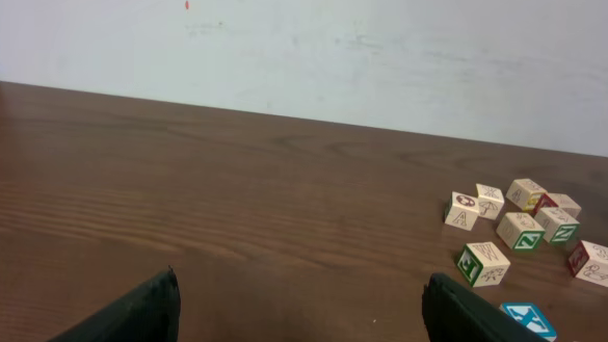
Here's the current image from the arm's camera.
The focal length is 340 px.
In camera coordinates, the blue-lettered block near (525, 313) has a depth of 10.4 in.
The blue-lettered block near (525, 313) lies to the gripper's right.
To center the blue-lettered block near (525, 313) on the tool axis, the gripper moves 6.9 in to the right and 5.7 in down.
